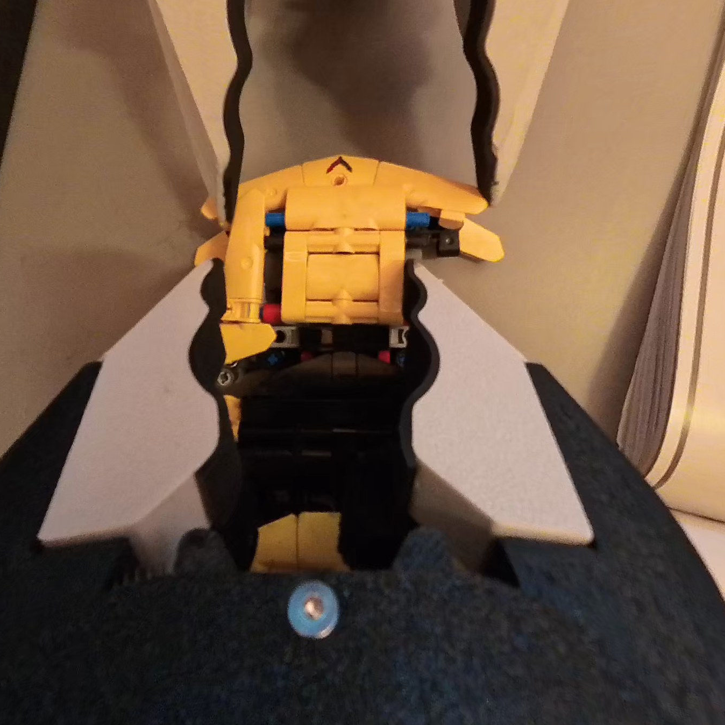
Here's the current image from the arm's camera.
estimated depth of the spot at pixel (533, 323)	18.4 centimeters
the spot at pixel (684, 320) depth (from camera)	16.5 centimeters
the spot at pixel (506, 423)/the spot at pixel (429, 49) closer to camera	the spot at pixel (506, 423)
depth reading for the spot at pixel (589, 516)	7.0 centimeters
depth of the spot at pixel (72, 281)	17.9 centimeters
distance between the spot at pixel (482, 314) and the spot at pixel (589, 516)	12.3 centimeters
